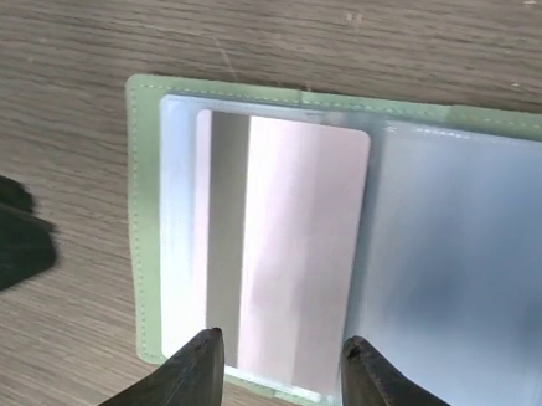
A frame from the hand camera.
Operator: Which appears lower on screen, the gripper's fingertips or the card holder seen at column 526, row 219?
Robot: the gripper's fingertips
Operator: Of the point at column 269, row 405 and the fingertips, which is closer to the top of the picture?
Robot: the fingertips
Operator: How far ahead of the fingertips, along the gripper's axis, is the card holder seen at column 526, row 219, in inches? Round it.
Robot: 1 inch
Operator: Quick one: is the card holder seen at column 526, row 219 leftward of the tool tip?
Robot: no
